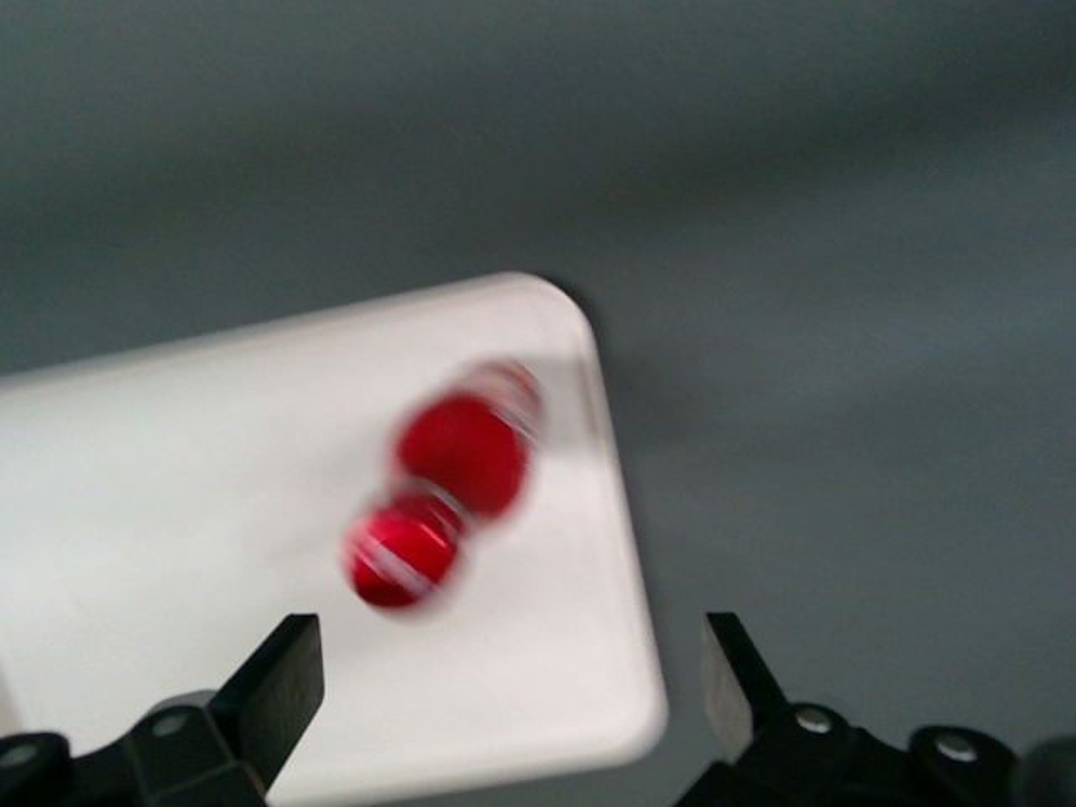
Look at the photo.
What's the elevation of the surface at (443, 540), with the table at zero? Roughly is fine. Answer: Approx. 14 centimeters
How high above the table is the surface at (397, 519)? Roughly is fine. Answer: Approx. 14 centimeters
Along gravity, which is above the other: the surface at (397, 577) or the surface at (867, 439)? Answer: The surface at (397, 577)
